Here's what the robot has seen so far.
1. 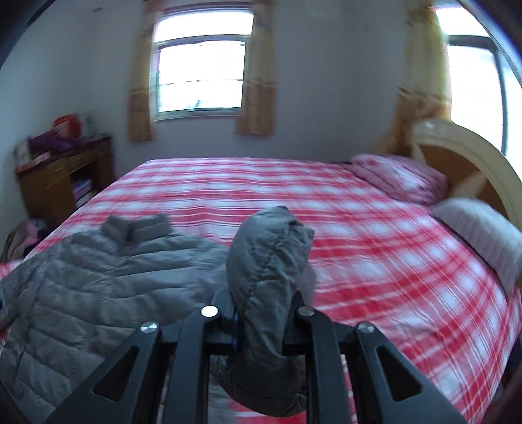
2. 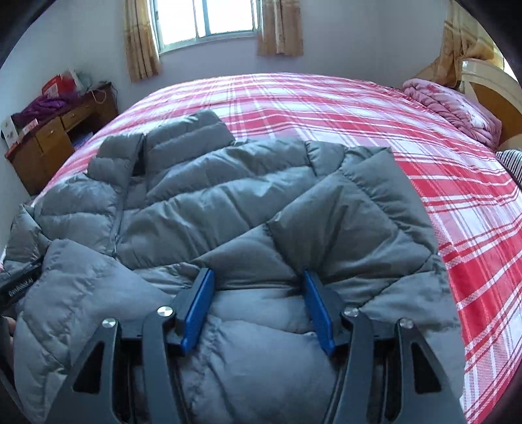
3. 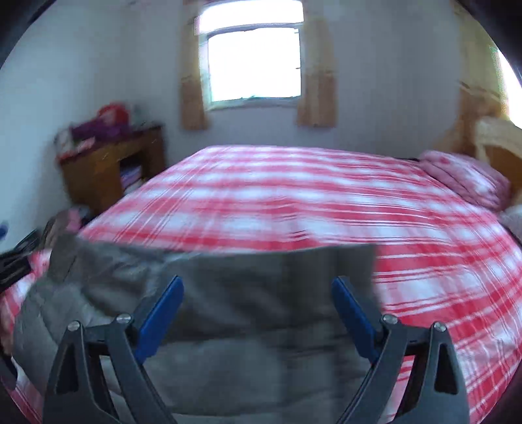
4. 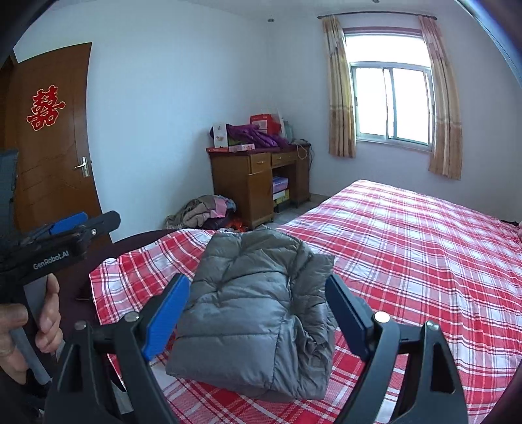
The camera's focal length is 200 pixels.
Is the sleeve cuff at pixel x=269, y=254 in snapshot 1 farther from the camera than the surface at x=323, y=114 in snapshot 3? no
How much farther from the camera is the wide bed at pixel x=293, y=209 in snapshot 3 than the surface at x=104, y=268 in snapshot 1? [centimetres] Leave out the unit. 14.6
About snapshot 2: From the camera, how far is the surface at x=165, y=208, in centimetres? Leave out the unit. 13.3
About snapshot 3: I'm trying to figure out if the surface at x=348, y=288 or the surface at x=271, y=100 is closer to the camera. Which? surface at x=348, y=288
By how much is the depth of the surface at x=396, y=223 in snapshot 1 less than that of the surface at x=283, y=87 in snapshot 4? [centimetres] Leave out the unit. 161.6
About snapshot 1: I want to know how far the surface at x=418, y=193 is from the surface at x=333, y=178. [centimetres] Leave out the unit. 49.0
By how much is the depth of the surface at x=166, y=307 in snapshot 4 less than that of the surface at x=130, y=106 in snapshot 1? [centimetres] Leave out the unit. 142.2
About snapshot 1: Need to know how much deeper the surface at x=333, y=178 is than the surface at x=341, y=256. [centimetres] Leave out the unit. 56.8
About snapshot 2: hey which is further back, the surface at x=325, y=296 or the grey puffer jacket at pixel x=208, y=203 grey puffer jacket at pixel x=208, y=203
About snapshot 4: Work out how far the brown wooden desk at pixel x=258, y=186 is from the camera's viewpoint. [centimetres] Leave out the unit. 180.8
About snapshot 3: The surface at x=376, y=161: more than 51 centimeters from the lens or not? yes
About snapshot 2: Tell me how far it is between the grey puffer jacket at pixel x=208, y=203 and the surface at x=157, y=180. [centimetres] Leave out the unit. 7.3
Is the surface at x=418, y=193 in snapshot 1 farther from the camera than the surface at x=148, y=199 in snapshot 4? no
